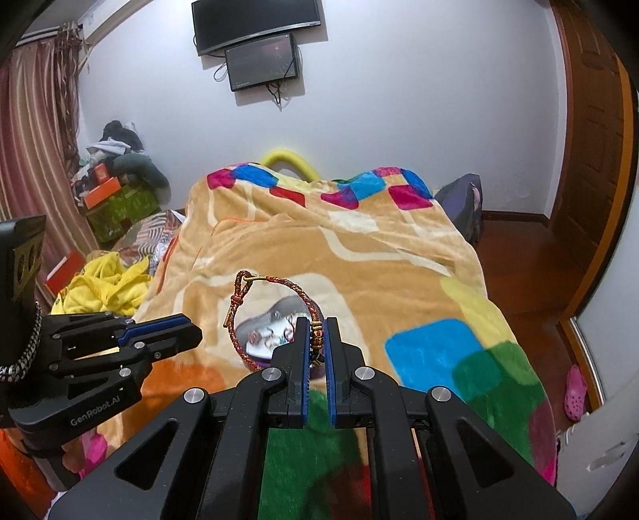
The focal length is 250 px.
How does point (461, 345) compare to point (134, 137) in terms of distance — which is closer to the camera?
point (461, 345)

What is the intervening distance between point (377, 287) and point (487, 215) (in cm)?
169.9

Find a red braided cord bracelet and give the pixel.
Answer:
(298, 290)

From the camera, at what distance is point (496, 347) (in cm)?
20.5

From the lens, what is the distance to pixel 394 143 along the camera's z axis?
1.272 metres

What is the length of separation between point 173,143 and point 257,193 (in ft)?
4.181

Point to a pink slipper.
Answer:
(575, 388)

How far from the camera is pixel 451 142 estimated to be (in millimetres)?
1195

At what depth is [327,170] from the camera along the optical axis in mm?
1433

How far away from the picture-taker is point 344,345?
0.099 m

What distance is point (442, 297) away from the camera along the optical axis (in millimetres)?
272

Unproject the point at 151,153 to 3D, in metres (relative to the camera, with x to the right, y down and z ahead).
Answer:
(-1.187, -0.822, 1.413)

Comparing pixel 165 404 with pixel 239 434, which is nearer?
pixel 239 434

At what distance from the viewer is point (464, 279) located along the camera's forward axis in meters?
0.429

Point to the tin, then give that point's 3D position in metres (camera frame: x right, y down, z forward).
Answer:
[280,306], at (-0.036, 0.048, 0.282)

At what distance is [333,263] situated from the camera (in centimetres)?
35.0

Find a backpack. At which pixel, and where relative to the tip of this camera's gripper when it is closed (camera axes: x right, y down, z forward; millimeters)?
[463, 204], offset (840, -368, 1019)

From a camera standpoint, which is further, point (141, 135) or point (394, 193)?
point (141, 135)

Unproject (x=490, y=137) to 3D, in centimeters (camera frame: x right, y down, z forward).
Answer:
(113.8, -80.7, 110.7)

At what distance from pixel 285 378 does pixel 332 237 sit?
1.093 ft

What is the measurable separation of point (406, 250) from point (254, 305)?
339 mm
